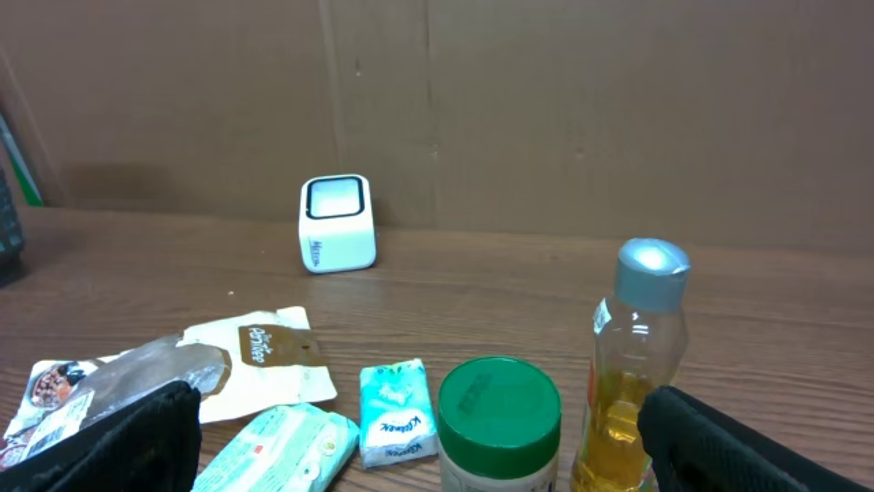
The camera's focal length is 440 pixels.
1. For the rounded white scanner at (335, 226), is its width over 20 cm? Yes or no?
no
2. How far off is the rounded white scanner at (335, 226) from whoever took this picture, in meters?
Roughly 0.525 m.
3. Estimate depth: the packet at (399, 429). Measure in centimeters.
It's 29.3 cm away.
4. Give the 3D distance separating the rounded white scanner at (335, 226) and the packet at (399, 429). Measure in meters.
Roughly 0.289 m.
